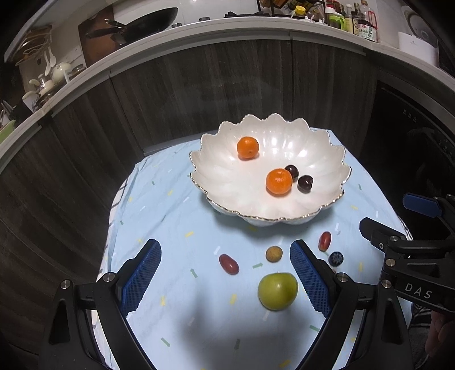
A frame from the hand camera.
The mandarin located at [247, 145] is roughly 1.9 in across.
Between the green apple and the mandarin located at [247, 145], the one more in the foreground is the green apple.
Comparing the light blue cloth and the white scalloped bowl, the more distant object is the white scalloped bowl.
